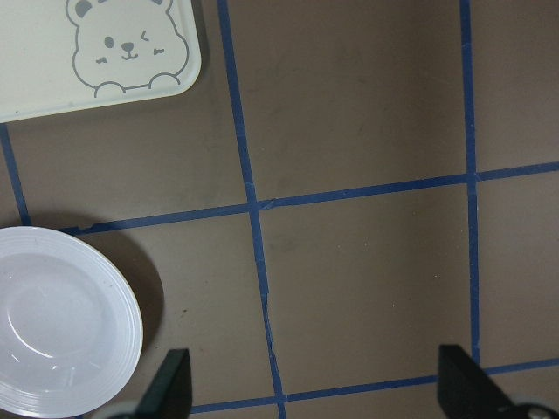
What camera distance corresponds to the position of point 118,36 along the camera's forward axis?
40.0 cm

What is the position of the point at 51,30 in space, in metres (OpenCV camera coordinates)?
(-0.226, -0.177, 0.397)

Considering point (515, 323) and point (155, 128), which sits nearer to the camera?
point (155, 128)

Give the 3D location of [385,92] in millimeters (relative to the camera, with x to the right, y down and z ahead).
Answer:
(107, -120, 417)

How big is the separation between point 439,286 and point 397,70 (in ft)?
0.800

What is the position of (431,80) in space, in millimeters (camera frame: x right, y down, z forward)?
(154, -132, 415)

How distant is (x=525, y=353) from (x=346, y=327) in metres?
0.220

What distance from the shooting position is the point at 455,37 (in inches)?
15.98

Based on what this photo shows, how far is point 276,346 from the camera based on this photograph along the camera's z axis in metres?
0.478

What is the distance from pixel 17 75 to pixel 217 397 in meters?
0.417

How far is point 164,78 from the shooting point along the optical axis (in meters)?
0.409

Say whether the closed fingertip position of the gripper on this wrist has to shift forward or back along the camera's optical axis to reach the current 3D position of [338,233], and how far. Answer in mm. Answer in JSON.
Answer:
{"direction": "forward", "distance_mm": 289}

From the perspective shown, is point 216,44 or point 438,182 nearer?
point 216,44

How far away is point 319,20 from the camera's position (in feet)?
1.315

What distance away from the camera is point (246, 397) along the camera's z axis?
19.37 inches

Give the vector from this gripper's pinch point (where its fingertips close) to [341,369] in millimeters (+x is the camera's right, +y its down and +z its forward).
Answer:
(61, 134, 325)

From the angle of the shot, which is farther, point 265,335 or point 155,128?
point 265,335

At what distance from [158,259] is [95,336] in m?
0.115

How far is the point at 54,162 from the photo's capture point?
428 millimetres

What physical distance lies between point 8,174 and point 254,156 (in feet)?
0.861

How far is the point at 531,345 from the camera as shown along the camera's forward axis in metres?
0.483

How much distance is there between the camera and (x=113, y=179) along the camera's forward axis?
433 mm

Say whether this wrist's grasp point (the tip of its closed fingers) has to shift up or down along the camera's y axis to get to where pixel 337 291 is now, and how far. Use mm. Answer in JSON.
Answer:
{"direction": "down", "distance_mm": 37}

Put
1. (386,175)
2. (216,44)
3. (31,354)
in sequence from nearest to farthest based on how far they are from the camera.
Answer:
(216,44), (386,175), (31,354)

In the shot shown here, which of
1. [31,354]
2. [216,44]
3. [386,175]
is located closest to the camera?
[216,44]

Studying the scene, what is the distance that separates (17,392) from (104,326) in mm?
126

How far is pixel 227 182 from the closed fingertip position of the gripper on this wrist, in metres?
0.296
